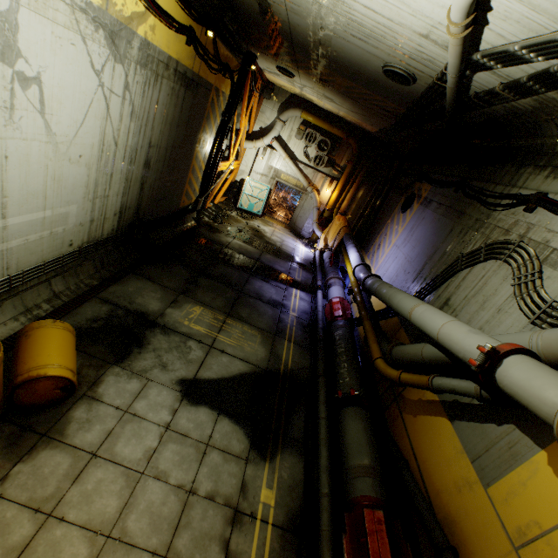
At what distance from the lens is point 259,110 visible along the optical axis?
1636 cm

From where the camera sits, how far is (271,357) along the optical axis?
7418 millimetres

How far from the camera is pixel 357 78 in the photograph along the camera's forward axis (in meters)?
8.12

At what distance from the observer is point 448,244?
23.9ft

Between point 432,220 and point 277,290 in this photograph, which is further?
point 277,290

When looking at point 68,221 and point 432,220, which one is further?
point 432,220

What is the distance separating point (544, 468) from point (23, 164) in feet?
27.3

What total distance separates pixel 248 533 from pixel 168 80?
9.29 metres

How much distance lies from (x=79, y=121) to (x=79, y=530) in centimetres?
613

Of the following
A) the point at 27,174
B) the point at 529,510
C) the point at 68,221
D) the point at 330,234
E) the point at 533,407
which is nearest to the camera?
the point at 533,407

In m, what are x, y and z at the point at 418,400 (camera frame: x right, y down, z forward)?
(2.94, 2.57, 5.91)

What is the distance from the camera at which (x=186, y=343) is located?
21.6 feet

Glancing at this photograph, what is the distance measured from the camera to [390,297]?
20.9 feet

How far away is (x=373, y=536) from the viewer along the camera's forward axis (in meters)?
3.95

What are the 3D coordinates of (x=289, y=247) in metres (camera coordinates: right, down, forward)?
(0.56, -1.79, 15.71)

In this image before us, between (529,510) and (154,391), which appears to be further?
(154,391)

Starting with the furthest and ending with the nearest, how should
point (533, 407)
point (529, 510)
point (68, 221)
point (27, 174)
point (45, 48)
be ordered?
point (68, 221)
point (27, 174)
point (45, 48)
point (529, 510)
point (533, 407)

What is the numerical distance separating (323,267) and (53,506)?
1341 cm

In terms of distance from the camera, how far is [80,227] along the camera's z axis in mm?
6129

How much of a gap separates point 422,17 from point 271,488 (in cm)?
775

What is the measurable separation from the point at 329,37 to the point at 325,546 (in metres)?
9.69

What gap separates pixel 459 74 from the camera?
185 inches

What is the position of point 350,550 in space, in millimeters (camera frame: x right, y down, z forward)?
(1015, 3833, 3938)
